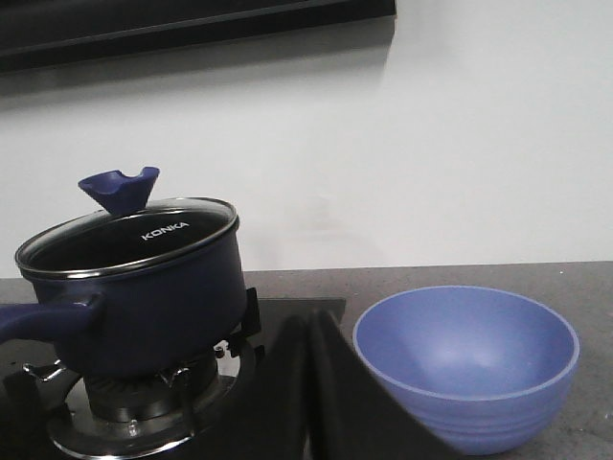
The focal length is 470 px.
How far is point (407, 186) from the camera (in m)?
0.589
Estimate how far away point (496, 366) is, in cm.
35.8
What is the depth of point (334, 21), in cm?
48.4
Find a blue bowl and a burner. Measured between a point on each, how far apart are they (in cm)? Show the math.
Blue bowl: at (477, 359), depth ≈ 36.6 cm
Burner: at (107, 426), depth ≈ 36.9 cm
Difference in the image plane ≈ 29.2 cm
Depth difference = 36.9 − 36.6 = 0.3 cm
Total distance = √(difference in the image plane² + depth difference²) = √(29.2² + 0.3²) = 29.2 cm
